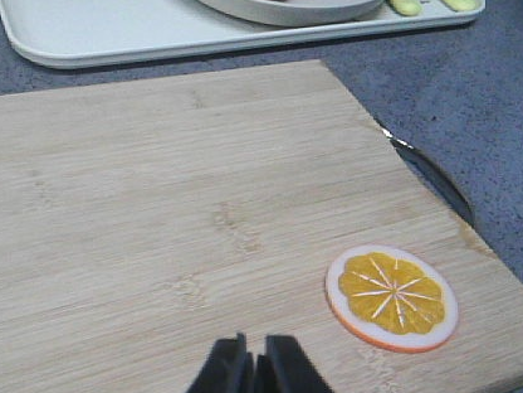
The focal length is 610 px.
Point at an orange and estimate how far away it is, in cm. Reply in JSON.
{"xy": [386, 294], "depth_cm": 26.9}
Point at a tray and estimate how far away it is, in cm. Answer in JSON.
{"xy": [116, 15], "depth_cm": 43.6}
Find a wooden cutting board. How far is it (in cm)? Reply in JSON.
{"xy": [59, 246], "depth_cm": 26.9}
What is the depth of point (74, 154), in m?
0.31
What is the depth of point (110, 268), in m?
0.26
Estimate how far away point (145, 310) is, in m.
0.25
